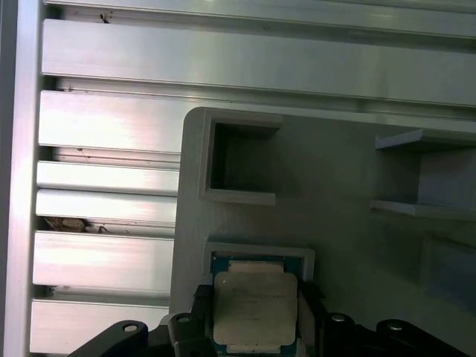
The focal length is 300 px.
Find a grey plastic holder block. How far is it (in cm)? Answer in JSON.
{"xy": [233, 133], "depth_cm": 15.0}
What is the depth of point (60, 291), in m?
0.17
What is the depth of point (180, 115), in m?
0.17
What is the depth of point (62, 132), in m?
0.16
